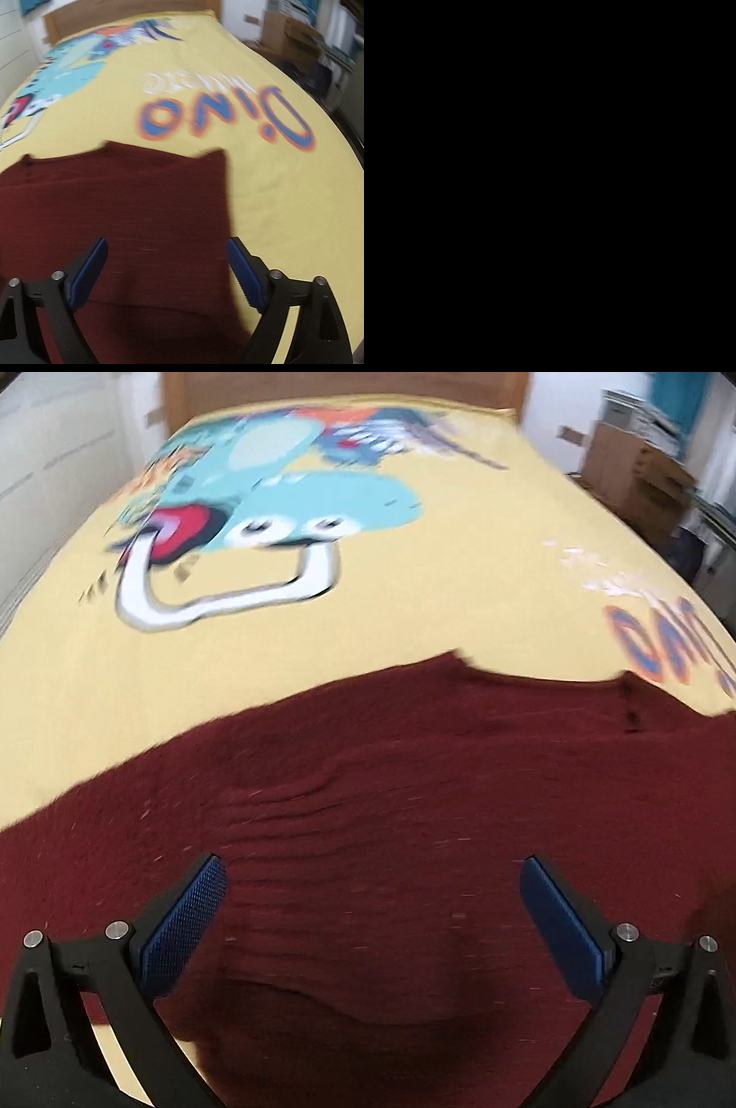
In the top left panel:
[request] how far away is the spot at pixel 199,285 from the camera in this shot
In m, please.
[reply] Estimated at 0.145 m.
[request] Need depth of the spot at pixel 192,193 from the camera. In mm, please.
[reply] Looks like 188 mm.
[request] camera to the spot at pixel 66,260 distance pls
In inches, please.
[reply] I'd say 5.9 in.
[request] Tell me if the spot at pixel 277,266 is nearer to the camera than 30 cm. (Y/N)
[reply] Y
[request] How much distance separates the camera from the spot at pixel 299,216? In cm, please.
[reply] Close to 19.3 cm.
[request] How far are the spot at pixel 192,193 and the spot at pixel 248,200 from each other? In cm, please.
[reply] 7.4 cm
